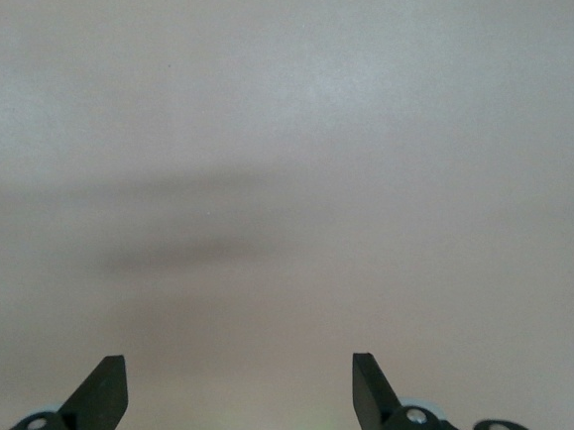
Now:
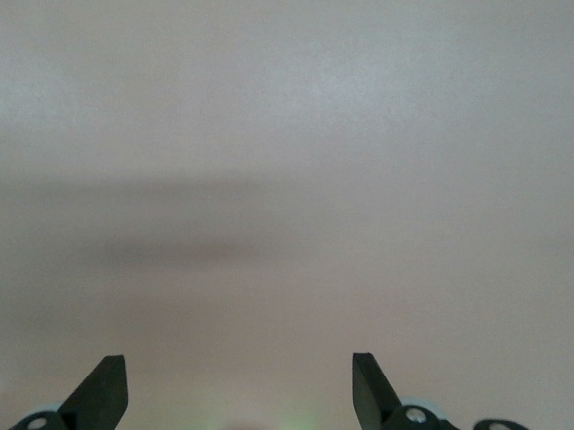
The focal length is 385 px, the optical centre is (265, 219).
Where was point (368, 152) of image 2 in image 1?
[371, 154]
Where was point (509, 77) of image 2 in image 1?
[514, 66]
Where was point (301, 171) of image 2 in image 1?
[303, 180]
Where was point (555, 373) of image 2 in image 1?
out of view
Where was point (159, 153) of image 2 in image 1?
[152, 171]
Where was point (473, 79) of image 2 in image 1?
[477, 71]
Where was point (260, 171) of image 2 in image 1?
[259, 183]
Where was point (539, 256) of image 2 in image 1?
[557, 249]
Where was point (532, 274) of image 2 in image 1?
[550, 269]
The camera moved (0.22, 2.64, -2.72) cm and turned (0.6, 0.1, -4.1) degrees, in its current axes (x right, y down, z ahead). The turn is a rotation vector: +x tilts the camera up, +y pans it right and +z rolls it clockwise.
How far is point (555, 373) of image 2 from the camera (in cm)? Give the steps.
Same point in image 1: out of view, so can't triangulate
Estimated depth ≈ 66.7 cm
